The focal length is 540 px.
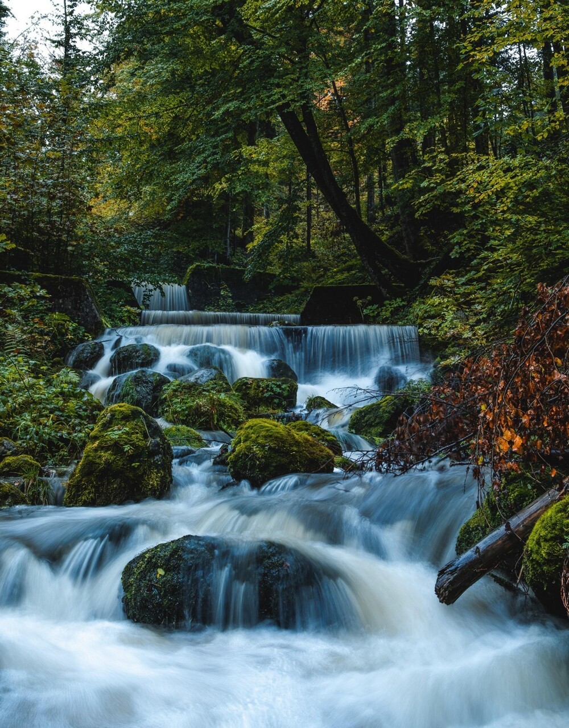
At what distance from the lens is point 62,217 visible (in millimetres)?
12797

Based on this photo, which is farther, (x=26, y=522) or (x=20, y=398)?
(x=20, y=398)

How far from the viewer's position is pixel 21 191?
462 inches

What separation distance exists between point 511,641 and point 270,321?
44.9 ft

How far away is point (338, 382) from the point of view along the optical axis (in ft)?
40.7

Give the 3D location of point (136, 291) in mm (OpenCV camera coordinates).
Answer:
(-5370, -2649, 19562)

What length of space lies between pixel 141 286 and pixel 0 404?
9128mm

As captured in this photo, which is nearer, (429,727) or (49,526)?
(429,727)

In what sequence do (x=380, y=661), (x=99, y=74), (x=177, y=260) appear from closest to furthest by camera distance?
(x=380, y=661) → (x=99, y=74) → (x=177, y=260)

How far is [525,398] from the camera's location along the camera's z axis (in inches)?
130

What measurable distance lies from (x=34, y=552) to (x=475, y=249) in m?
10.1

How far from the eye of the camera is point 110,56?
1257 centimetres

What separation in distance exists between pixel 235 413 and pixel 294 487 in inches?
138

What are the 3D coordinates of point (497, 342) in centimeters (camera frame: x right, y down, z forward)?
(162, -16, 408)

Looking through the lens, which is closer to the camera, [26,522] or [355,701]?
[355,701]

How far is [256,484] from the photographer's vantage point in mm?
6336

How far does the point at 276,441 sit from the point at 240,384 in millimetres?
3872

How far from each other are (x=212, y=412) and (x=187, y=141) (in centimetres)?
831

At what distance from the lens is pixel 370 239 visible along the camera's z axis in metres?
13.7

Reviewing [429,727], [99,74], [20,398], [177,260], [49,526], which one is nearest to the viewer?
[429,727]

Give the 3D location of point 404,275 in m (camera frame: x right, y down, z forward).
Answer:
(3.05, -2.25, 13.71)

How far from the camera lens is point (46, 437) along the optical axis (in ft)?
22.9

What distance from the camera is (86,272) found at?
13969 millimetres
